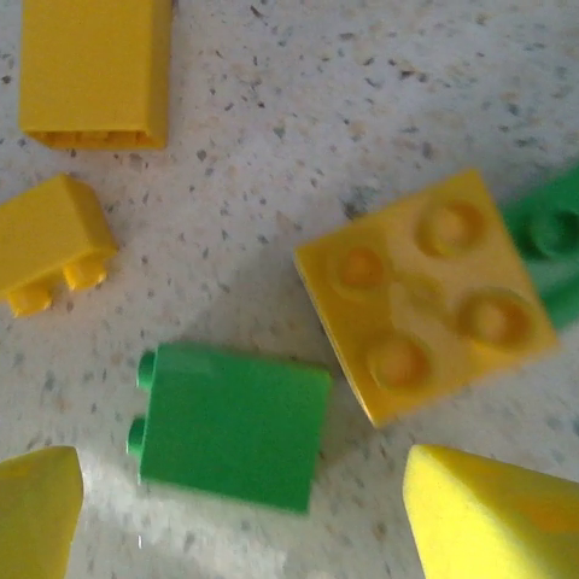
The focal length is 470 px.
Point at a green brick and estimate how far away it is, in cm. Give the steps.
Location: (230, 425)
Edges: (147, 408), (320, 442)
Size in the image = √((320 − 147)² + (442 − 408)²) = 176 px
Physical size ≈ 3.8 cm
Depth = focal length × physical size ÷ size in the image = 470 × 3.8 ÷ 176 = 10.1 cm
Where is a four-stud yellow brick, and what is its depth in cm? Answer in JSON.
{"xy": [423, 293], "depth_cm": 7.3}
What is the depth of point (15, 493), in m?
0.07
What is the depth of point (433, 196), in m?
0.07
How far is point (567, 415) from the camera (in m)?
0.11
